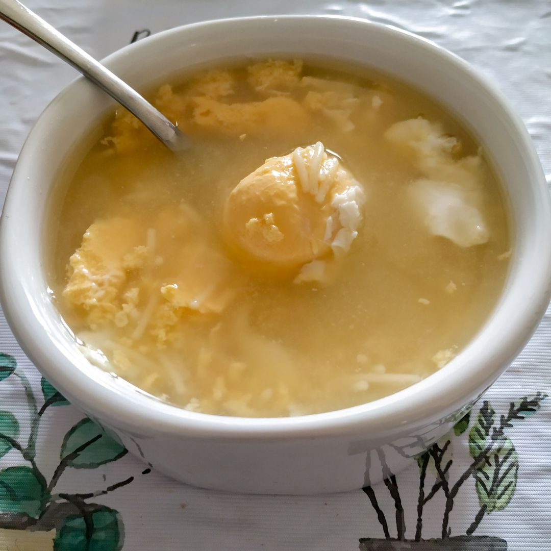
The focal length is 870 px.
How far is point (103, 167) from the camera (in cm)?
24.7
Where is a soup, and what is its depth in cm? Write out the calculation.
Position in the image: (281, 241)
Opposite edges: (53, 268), (506, 218)
Size in the image = √((506 − 53)² + (268 − 218)²) = 456 px
True size ≈ 12.0 cm
Depth = focal length × true size / size in the image = 870 × 12.0 / 456 = 22.9 cm
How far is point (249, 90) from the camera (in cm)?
26.2
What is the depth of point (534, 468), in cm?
21.6
